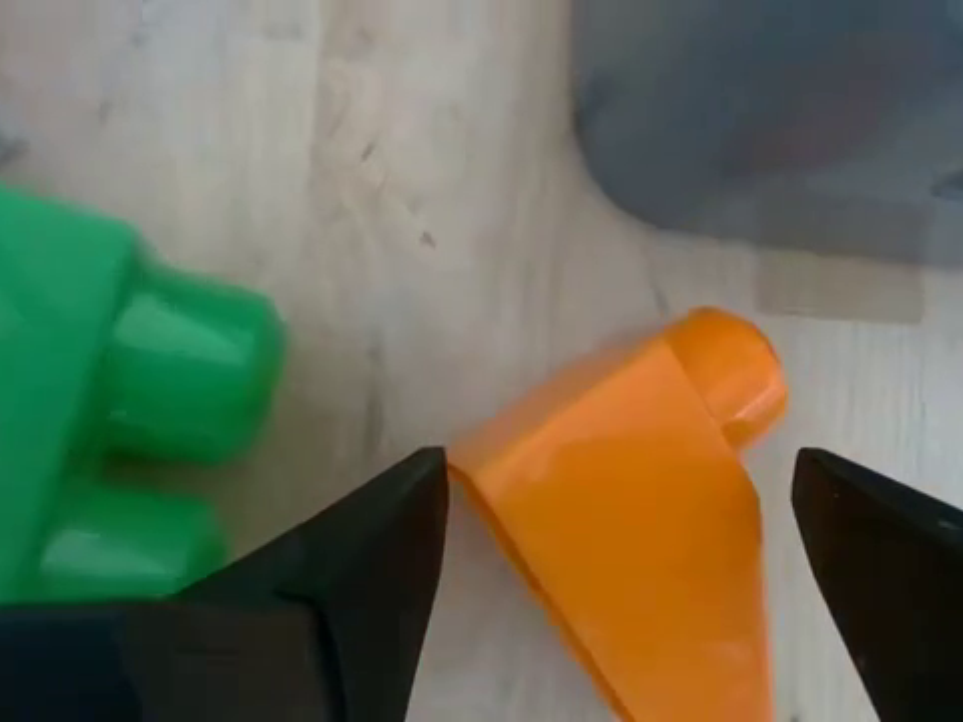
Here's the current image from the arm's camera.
Which has fewer pixel columns between it and the image's left edge: the green block at pixel 81,402 or the orange block at pixel 632,500?
=> The green block.
Suppose the image were accidentally flipped horizontally. Would the orange block at pixel 632,500 then show up to the left or right of the green block at pixel 81,402?
=> Left.
